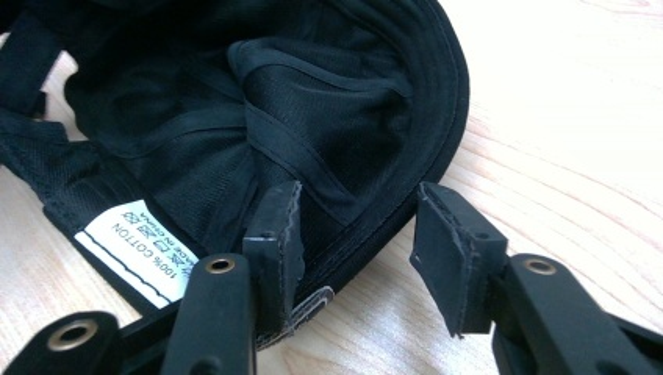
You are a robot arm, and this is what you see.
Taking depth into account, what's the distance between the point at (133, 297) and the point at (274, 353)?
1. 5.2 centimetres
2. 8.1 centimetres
1
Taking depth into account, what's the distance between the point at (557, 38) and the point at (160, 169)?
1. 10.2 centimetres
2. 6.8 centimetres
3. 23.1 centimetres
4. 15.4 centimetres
3
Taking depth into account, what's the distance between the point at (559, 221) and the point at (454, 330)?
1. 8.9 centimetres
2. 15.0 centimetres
1
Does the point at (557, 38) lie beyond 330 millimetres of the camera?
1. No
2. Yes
1
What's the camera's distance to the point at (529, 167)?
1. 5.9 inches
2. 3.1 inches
1
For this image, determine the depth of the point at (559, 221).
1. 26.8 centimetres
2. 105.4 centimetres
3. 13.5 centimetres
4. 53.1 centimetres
3
